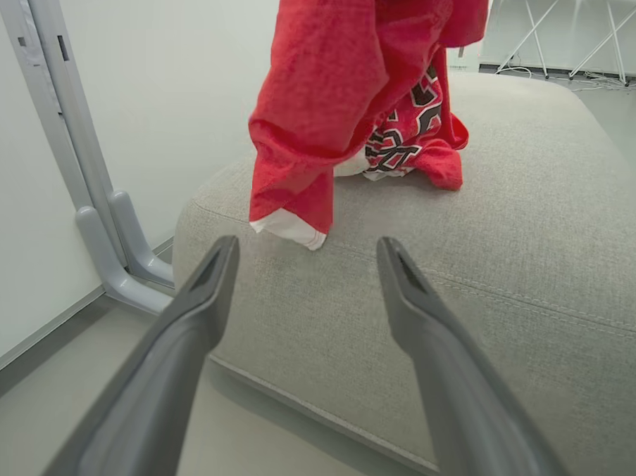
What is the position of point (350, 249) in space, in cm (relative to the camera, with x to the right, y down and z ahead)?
(3.0, 1.0, 32.2)

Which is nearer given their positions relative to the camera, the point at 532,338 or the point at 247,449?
the point at 532,338

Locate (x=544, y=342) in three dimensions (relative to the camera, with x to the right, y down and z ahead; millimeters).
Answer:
(171, 79, 267)

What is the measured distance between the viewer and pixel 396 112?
33.6cm

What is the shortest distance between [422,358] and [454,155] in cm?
31.5

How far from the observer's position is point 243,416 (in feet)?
1.68

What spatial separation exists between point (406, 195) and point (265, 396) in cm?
38.8

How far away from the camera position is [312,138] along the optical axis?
0.21m

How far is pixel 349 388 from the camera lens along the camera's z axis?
0.35 meters

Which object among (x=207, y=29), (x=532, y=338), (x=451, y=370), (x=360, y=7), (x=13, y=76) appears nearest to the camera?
(x=451, y=370)

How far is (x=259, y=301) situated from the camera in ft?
1.18

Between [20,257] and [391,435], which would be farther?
[20,257]

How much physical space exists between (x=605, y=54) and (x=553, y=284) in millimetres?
3579

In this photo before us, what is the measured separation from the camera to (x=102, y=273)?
619mm

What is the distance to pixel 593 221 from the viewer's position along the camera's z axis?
319 millimetres

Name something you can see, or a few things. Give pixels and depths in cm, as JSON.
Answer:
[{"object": "seat", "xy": [515, 240], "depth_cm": 30.3}]

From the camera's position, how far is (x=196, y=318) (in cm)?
7.4

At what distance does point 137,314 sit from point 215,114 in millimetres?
496
